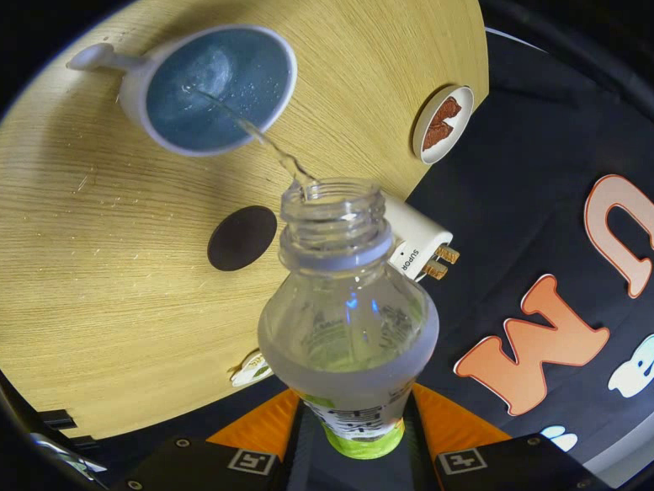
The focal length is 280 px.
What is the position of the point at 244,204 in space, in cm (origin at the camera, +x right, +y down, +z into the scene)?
(-10.3, -6.0, 33.1)

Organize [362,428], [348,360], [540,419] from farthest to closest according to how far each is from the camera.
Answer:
[540,419] > [362,428] > [348,360]

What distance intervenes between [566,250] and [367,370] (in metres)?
0.69

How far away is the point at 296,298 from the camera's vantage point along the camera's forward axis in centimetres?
8.0

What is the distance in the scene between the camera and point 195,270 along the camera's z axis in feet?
1.13

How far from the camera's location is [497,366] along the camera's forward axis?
1.693 ft

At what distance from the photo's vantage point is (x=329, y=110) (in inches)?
12.06

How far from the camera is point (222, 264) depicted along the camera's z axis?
37.3 centimetres

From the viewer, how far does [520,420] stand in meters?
0.45

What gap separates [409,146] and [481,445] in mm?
520

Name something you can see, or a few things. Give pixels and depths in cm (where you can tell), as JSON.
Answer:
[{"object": "wooden table", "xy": [93, 276]}, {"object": "handle", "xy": [104, 57]}, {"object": "dark round coaster", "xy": [241, 237], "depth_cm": 36.3}, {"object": "thin clear stream", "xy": [283, 157]}]

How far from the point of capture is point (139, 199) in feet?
0.73

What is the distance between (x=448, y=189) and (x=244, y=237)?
0.52 meters

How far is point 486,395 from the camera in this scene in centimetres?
51.2

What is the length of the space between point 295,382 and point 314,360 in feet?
0.04

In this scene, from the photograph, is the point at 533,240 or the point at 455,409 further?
the point at 533,240

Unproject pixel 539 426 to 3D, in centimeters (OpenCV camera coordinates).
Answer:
(57.4, 56.5, 41.8)

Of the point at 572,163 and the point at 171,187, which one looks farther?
the point at 572,163
